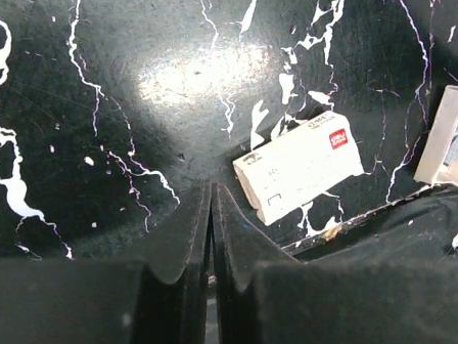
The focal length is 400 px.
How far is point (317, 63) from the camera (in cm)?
18.8
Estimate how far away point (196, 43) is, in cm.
16.5
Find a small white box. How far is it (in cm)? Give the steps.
Position in the image: (315, 156)
Edge pixels: (283, 134), (316, 195)
Apparent size = √((316 − 283)² + (195 − 134)²) = 69 px
Physical size ≈ 3.3 cm
Distance from the camera = focal length × physical size ÷ apparent size = 400 × 3.3 ÷ 69 = 19.1 cm
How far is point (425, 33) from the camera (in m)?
0.203
